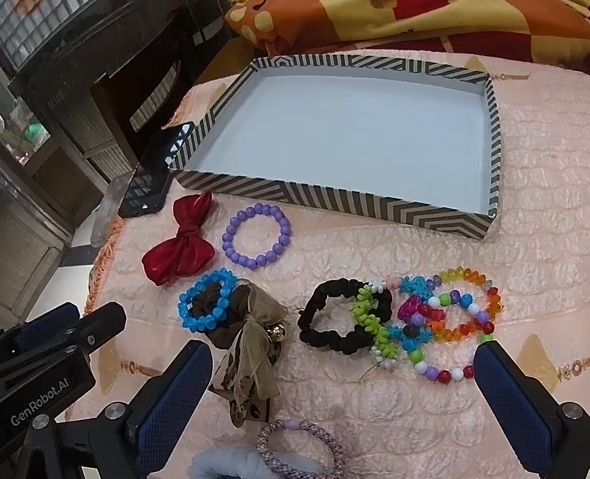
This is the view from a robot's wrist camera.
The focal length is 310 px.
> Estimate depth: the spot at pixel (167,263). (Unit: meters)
Approximately 0.27 m
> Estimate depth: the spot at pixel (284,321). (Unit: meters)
Approximately 0.24 m
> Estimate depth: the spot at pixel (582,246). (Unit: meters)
Approximately 0.19 m
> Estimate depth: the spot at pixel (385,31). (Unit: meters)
Approximately 0.36 m
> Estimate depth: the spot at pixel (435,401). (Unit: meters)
Approximately 0.18 m
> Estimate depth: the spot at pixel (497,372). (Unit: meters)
Approximately 0.08 m
